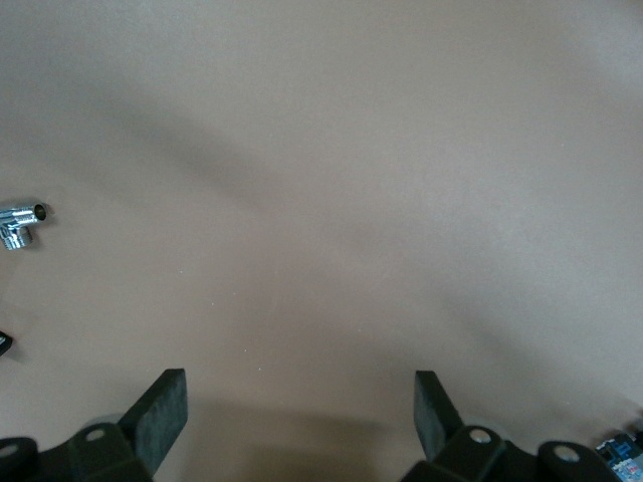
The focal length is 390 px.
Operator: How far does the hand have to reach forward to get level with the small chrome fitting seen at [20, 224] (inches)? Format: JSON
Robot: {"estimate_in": 6.7}
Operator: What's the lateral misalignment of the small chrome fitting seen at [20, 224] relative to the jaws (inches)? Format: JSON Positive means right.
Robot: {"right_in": -9.8}
